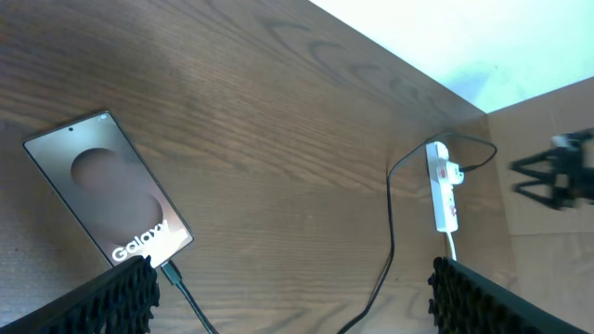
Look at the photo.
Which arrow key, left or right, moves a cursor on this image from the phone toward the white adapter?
right
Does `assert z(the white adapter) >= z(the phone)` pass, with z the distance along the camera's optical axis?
yes
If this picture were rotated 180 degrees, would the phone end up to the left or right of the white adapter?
right
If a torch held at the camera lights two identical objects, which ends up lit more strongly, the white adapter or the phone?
the phone
